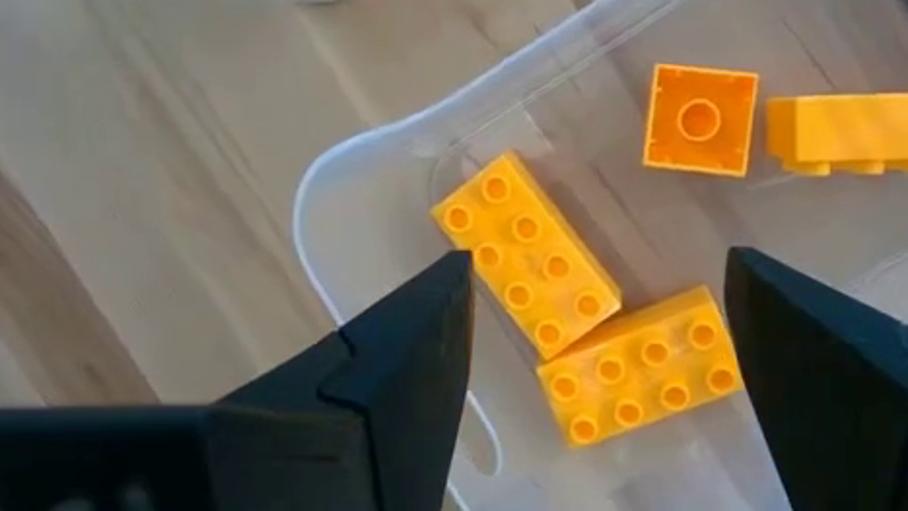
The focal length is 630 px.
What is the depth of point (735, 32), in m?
0.220
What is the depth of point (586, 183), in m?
0.231
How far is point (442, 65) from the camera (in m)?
0.234
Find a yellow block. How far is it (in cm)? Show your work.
Position in the image: (502, 222)
Edges: (470, 180), (586, 331)
Size in pixels = sqrt((586 - 470)^2 + (331 - 180)^2) = 190 px
Actual size ≈ 6.3 cm
Depth = focal length * actual size / size in pixels = 630 * 6.3 / 190 = 20.9 cm
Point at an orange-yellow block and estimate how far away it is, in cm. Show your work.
Position in the image: (648, 368)
Edges: (619, 317), (658, 420)
Size in pixels = sqrt((658 - 619)^2 + (420 - 317)^2) = 110 px
Actual size ≈ 3.5 cm
Depth = focal length * actual size / size in pixels = 630 * 3.5 / 110 = 20.0 cm
